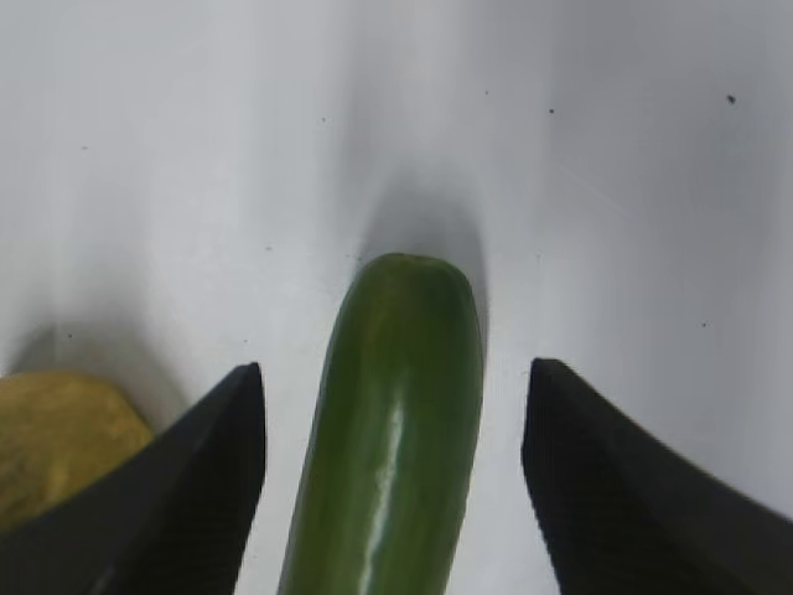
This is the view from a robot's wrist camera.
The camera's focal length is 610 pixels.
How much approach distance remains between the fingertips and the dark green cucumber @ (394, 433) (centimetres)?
Looks like 2.2 centimetres.

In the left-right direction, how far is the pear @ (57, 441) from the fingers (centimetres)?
Approximately 8.6 centimetres to the left.

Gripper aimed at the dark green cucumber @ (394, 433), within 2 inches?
yes

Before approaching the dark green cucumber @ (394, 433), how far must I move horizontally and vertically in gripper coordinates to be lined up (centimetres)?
Move the gripper 0.1 centimetres to the right and 2.5 centimetres down.

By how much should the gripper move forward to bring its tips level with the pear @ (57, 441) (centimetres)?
About 2.9 centimetres.

